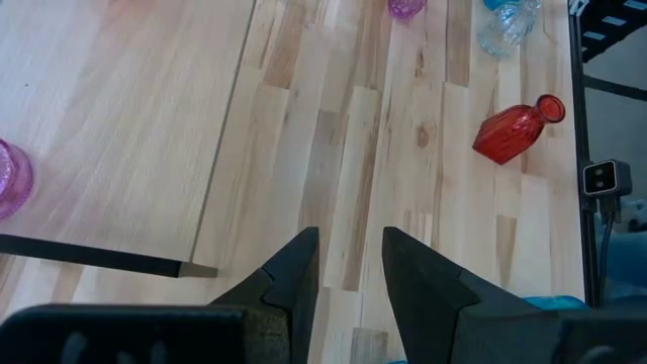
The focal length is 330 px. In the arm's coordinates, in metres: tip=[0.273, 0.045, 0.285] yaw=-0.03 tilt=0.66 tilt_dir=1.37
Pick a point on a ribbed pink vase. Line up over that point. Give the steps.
Ribbed pink vase: at (16, 172)
Going straight down, the gripper lands at: (303, 274)
Error right in the picture ≈ -0.209 m
Error up in the picture ≈ 0.062 m
Picture right, in the arm's axes = (cos(yaw), sin(yaw)) = (cos(-0.03), sin(-0.03)) = (1.000, -0.030)
Picture up, in the arm's axes = (-sin(yaw), cos(yaw)) = (0.030, 1.000)
Move = error right × picture right + error up × picture up = -0.209 × (1.000, -0.030) + 0.062 × (0.030, 1.000) = (-0.207, 0.068) m
Target = tip + move = (0.273, 0.045) + (-0.207, 0.068) = (0.066, 0.113) m
Distance to move = √((-0.207)² + 0.068²) = 0.218 m
Already lined up (within 0.02 m)? 0.218 ≥ 0.02, so no
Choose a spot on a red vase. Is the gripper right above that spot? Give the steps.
Red vase: at (511, 130)
Going straight down, the gripper lands at: (303, 274)
Error right in the picture ≈ 0.264 m
Error up in the picture ≈ 0.178 m
Picture right, in the arm's axes = (cos(yaw), sin(yaw)) = (cos(-0.03), sin(-0.03)) = (1.000, -0.030)
Picture up, in the arm's axes = (-sin(yaw), cos(yaw)) = (0.030, 1.000)
Move = error right × picture right + error up × picture up = 0.264 × (1.000, -0.030) + 0.178 × (0.030, 1.000) = (0.269, 0.170) m
Target = tip + move = (0.273, 0.045) + (0.269, 0.170) = (0.542, 0.215) m
Distance to move = √(0.269² + 0.170²) = 0.318 m
Lined up (within 0.02 m)? 0.318 ≥ 0.02, so no
